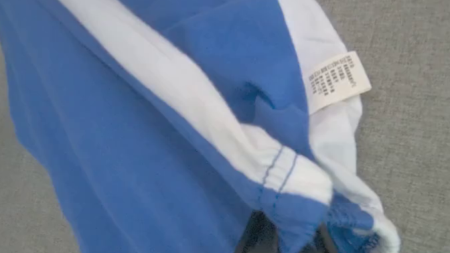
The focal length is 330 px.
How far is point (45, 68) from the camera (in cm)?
12.8
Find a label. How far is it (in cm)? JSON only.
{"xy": [338, 81], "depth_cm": 14.5}
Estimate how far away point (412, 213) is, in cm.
13.0
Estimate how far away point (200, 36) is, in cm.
16.5
